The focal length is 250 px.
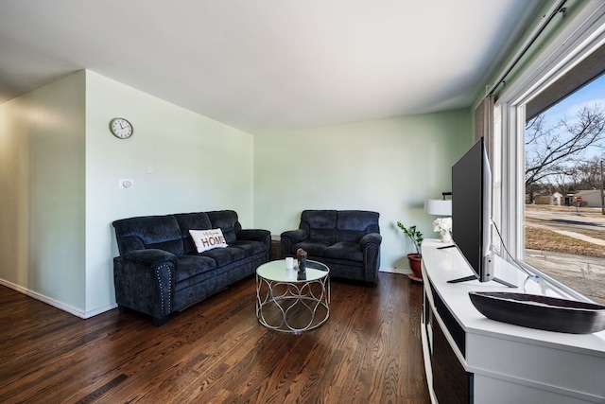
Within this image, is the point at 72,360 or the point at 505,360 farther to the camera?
the point at 72,360

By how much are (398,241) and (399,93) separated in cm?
213

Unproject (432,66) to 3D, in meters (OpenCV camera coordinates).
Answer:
(1.21, -1.26, 2.31)

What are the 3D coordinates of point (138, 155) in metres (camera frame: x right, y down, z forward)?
(-1.92, -0.54, 2.90)

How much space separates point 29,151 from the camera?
2.91 meters

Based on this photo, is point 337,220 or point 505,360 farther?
point 337,220

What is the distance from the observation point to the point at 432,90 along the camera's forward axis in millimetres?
2832

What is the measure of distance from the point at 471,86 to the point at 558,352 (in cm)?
282

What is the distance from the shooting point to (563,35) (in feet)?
4.47

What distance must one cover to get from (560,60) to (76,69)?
3.89 m

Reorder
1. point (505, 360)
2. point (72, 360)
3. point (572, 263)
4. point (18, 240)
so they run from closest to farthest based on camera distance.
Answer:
point (505, 360) < point (572, 263) < point (72, 360) < point (18, 240)

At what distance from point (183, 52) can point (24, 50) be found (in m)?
1.33

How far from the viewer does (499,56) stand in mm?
2127

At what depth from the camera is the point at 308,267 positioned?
8.79 feet

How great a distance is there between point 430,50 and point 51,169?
12.9 ft

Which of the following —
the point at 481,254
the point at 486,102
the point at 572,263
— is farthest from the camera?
the point at 486,102

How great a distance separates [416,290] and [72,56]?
4.28 meters

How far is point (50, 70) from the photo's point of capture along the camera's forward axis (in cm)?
241

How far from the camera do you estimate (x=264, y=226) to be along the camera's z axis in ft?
15.9

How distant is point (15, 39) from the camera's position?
1924 mm

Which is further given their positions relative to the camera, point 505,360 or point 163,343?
point 163,343

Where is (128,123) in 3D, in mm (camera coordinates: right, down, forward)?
(-1942, -874, 2766)

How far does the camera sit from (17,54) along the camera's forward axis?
214 cm
